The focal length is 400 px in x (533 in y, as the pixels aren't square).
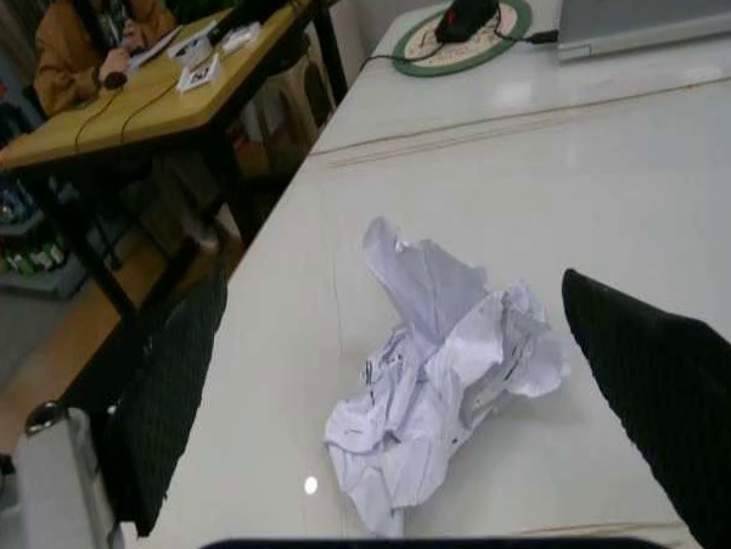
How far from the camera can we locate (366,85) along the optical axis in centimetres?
64.1

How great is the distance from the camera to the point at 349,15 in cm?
222.5

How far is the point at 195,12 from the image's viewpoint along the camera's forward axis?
211.4 centimetres

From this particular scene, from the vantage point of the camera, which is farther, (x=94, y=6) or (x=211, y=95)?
(x=94, y=6)

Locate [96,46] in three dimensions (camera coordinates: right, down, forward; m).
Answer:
(-1.070, -0.678, 1.520)

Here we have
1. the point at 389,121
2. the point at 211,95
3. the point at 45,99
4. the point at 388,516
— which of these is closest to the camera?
the point at 388,516

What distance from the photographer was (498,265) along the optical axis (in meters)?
0.344

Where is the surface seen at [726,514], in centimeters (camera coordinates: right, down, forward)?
(6.6, 3.3, 7.4)

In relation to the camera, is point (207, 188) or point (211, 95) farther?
point (207, 188)

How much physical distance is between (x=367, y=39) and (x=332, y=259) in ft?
7.863

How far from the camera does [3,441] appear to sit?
5.275 feet

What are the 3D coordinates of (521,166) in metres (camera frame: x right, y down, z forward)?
(0.160, -0.083, 0.409)

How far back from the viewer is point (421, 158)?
1.550 feet

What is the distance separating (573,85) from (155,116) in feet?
3.194

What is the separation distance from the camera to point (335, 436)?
0.286 metres

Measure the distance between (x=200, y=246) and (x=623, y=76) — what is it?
6.192ft

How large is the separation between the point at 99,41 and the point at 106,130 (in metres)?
0.670

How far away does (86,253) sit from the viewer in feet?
4.934

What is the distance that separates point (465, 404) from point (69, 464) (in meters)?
0.229

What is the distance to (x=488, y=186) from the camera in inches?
16.05

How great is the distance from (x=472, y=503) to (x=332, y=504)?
93 millimetres

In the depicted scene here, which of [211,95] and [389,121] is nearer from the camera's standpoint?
[389,121]

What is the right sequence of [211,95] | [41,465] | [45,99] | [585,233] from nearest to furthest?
[41,465], [585,233], [211,95], [45,99]
